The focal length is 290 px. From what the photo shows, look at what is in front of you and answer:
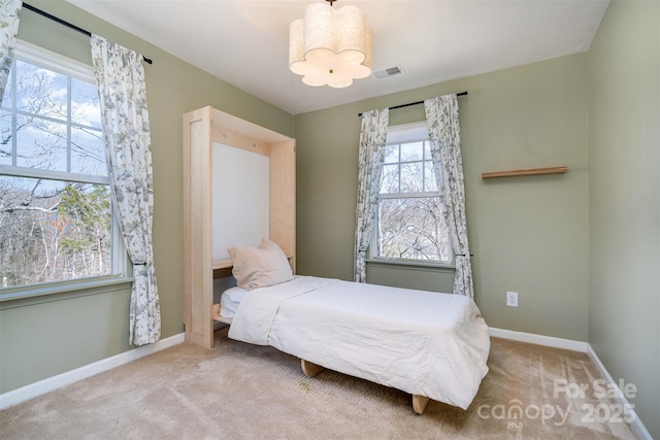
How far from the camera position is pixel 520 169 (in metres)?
2.75

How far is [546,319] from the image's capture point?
2668 millimetres

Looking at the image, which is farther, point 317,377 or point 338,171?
point 338,171

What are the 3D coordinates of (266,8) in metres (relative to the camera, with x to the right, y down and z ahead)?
(-0.45, -1.49, 2.06)

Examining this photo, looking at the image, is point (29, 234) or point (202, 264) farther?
point (202, 264)

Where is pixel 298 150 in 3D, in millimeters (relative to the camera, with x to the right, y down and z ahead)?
(-441, -970, 4109)

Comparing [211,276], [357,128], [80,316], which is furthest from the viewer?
[357,128]

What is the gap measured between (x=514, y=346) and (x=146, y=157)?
355cm

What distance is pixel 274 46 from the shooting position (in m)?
2.53

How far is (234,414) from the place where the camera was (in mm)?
1694

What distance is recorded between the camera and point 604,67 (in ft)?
6.90

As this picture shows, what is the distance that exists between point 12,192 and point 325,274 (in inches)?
115

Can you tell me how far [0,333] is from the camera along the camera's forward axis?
1730mm

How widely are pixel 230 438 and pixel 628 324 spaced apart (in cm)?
231

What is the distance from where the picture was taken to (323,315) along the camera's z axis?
80.7 inches

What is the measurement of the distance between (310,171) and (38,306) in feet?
9.58

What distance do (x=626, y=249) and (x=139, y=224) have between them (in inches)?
130

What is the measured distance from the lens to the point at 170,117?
265cm

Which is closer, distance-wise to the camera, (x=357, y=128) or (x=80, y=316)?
(x=80, y=316)

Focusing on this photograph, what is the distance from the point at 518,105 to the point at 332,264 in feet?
8.60

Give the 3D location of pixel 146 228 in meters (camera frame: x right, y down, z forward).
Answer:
(-1.47, 0.07, 2.35)

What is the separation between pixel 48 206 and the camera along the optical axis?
6.48 ft

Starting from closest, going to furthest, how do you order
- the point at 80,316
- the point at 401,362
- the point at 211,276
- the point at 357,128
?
the point at 401,362, the point at 80,316, the point at 211,276, the point at 357,128
